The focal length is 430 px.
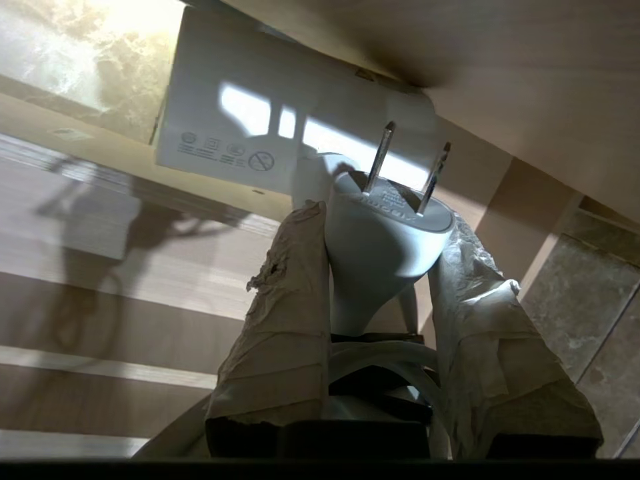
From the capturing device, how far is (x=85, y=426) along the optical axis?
1.182 feet

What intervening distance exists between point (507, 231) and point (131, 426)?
440 millimetres

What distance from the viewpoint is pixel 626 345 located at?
1.473 ft

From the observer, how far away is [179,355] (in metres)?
0.456

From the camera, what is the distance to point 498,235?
0.509 m

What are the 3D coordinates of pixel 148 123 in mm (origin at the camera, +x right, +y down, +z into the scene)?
(-174, -120, 447)

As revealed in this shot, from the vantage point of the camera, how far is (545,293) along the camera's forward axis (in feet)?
1.794

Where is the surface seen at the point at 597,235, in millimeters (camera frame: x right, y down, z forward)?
(337, -6, 500)

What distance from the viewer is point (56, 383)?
38.4cm

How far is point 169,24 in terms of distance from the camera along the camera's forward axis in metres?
0.417

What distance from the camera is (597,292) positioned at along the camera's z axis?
19.24 inches

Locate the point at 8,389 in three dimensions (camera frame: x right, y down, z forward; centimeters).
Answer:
(-25.5, 12.2, 36.2)

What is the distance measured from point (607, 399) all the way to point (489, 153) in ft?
1.017

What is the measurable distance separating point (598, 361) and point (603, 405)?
4.8cm

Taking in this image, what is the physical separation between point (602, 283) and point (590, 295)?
20mm

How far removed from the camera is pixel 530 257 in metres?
0.461

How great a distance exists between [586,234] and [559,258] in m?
0.046
